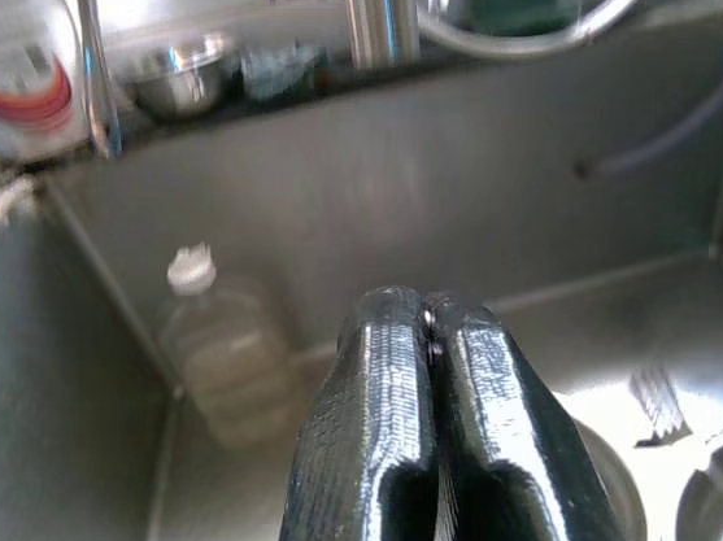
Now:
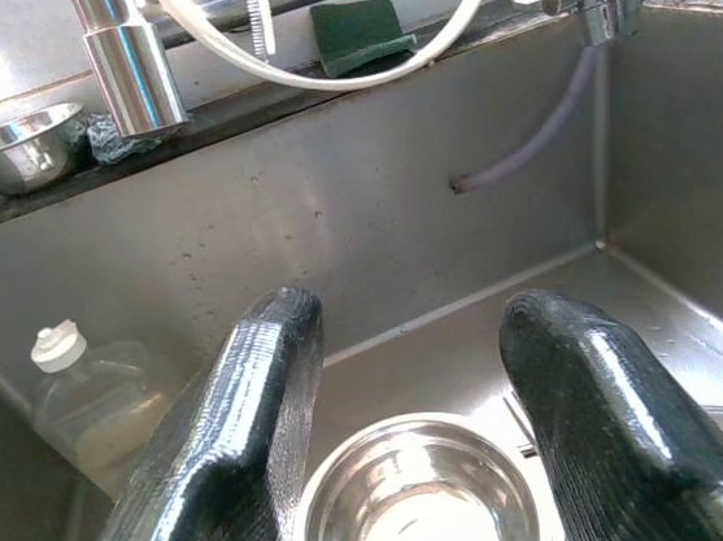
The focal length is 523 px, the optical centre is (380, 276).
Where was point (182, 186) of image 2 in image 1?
[321, 132]
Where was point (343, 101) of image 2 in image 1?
[491, 71]
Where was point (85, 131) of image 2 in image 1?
[239, 68]
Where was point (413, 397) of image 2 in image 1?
hidden
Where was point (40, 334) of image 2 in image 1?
[179, 253]
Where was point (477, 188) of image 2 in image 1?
[602, 175]
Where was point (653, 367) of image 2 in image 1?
on the gripper
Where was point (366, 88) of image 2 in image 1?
[517, 61]
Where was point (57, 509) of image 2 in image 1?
[154, 423]
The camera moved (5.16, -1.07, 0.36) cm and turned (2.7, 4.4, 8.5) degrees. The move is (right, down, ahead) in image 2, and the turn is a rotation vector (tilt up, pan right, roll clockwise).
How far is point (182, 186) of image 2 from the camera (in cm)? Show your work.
Same point in image 1: (321, 132)
Lens distortion: small
With the camera's turn undone = (321, 132) rotated by (-2.7, -4.4, -8.5) degrees = (262, 170)
Parallax in x = 262 - 182 = 80 px
Pixels from centre = 262 - 380 = -118 px
Depth = (focal length * move right - pixels from centre * move ahead) / parallax = (523 * 5.16 - (-118) * 0.36) / 80 = (2698.68 - (-42.48)) / 80 = 2741.16 / 80 = 34.3 cm
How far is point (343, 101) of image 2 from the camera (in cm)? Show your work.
Same point in image 1: (491, 71)
Lens distortion: small
With the camera's turn undone = (491, 71) rotated by (-2.7, -4.4, -8.5) degrees = (420, 90)
Parallax in x = 420 - 343 = 77 px
Pixels from centre = 420 - 380 = 40 px
Depth = (focal length * move right - pixels from centre * move ahead) / parallax = (523 * 5.16 - 40 * 0.36) / 77 = (2698.68 - 14.4) / 77 = 2684.28 / 77 = 34.9 cm
